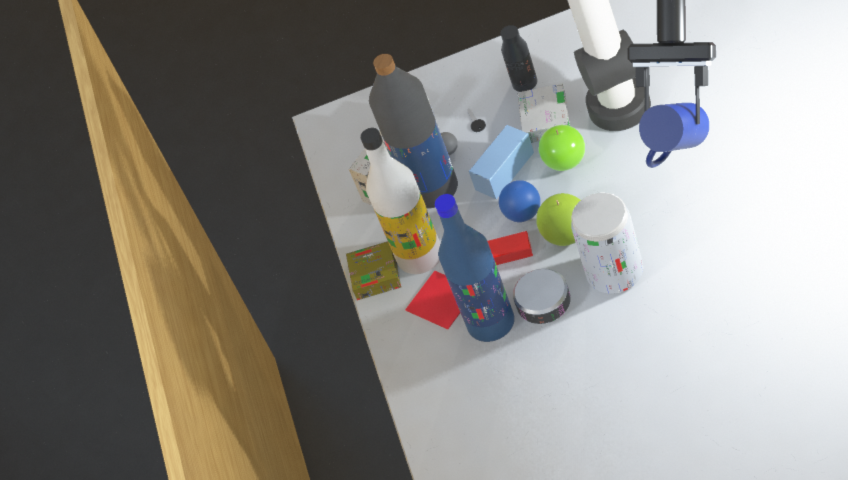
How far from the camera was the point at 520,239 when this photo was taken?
9.778 ft

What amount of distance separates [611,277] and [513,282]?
0.571 ft

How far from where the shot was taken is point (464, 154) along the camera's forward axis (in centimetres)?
314.6

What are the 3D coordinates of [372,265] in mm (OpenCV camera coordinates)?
(-82, 40, 3016)

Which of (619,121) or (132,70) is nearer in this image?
(619,121)

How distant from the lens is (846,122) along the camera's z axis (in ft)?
9.82

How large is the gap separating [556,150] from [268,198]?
116.1 centimetres

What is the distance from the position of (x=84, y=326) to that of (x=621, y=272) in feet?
4.91

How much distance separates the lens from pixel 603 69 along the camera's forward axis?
299.9 cm

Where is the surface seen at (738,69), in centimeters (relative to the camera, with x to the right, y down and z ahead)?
(51.5, -27.9, 311.2)

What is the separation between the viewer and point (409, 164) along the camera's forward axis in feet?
9.87

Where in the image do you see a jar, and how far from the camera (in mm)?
(607, 243), 2800 mm

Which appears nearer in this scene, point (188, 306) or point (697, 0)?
point (188, 306)

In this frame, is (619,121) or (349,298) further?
(349,298)

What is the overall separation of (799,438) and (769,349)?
0.16 metres

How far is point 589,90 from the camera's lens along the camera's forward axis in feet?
10.04

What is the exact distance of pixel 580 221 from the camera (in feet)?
9.23

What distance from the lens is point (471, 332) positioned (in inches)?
114.41
